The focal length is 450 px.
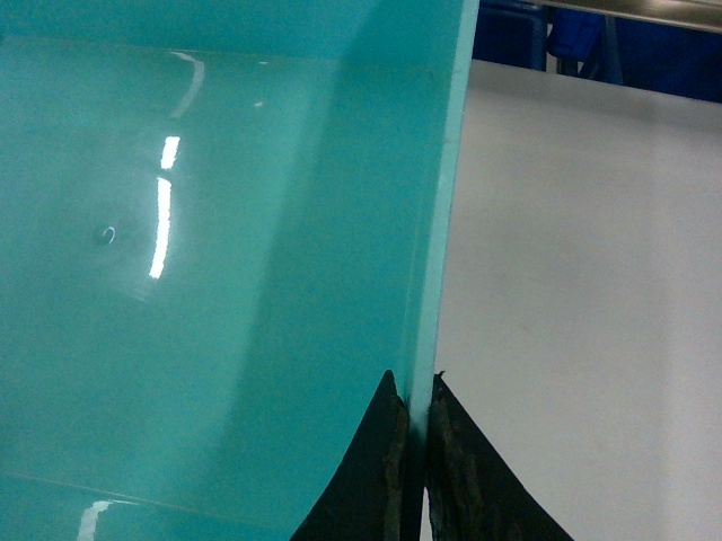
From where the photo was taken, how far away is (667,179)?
332 mm

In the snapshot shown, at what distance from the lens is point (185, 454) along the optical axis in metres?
0.18

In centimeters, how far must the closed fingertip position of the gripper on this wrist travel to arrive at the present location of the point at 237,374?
11.3

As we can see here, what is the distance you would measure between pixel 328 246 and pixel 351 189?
2.9 cm

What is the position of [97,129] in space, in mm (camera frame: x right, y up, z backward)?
(-138, 76, -228)

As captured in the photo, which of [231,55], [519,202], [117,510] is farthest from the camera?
[519,202]

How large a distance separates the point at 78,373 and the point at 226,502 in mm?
87

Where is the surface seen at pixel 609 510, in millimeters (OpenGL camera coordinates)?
(129, -125, -242)

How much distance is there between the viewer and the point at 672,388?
0.27m

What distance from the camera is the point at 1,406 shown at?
0.20 meters

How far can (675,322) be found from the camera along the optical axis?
0.946 ft

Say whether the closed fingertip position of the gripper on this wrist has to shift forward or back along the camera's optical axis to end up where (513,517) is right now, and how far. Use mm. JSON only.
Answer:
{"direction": "back", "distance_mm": 39}

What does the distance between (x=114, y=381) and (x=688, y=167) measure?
396 millimetres

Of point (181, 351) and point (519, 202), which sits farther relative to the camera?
point (519, 202)

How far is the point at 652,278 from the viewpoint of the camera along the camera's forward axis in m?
0.30

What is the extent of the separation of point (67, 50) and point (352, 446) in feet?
0.90

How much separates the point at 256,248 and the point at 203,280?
28 mm

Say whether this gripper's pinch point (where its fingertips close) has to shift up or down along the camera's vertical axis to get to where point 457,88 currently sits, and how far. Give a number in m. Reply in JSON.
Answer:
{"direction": "up", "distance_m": 0.068}

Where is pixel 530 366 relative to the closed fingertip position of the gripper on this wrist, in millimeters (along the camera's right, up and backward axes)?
(88, -30, -171)

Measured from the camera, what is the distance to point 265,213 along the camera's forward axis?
21.0cm

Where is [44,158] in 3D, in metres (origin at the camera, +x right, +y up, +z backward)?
(-0.164, 0.061, -0.226)

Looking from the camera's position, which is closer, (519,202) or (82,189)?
(82,189)

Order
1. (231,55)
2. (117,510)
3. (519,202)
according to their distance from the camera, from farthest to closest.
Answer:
1. (519,202)
2. (231,55)
3. (117,510)

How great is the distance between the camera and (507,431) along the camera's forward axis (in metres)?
0.26

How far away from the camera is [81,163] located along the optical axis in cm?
22.3

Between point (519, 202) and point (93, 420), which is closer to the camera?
point (93, 420)

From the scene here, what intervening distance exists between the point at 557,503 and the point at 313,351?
16.0cm
